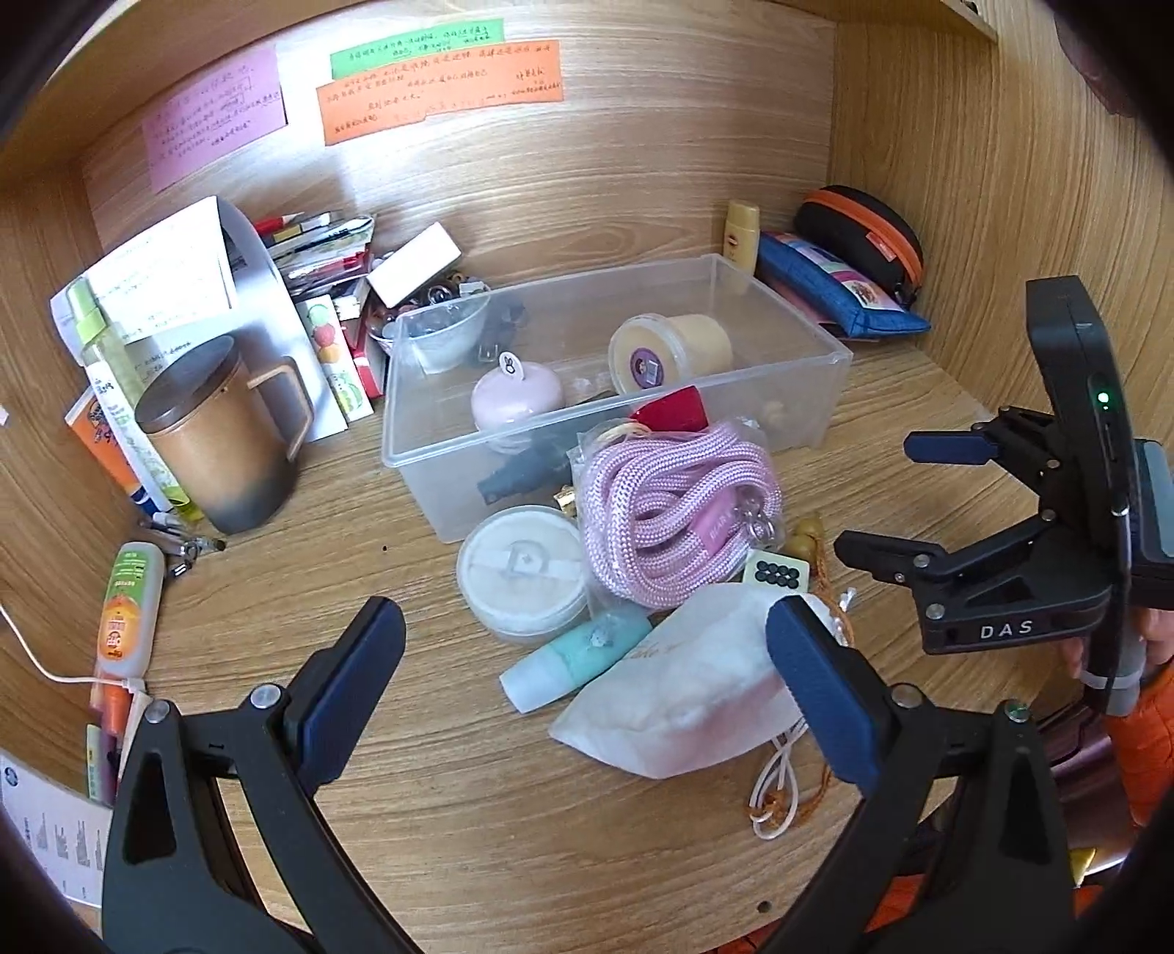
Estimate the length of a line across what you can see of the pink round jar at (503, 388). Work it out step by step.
Actual size ~ 5.6 cm
Opposite edges: (470, 400), (555, 372)
Size in the image = sqrt((555 - 470)**2 + (400 - 372)**2) = 89 px
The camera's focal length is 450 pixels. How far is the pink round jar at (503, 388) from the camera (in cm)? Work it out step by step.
Distance from the camera = focal length * actual size / size in the image = 450 * 5.6 / 89 = 28.3 cm
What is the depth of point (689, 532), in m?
0.21
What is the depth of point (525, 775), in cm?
15.9
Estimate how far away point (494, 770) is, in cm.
16.1
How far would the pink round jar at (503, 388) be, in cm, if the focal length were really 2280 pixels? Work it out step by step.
Distance from the camera = focal length * actual size / size in the image = 2280 * 5.6 / 89 = 143.5 cm
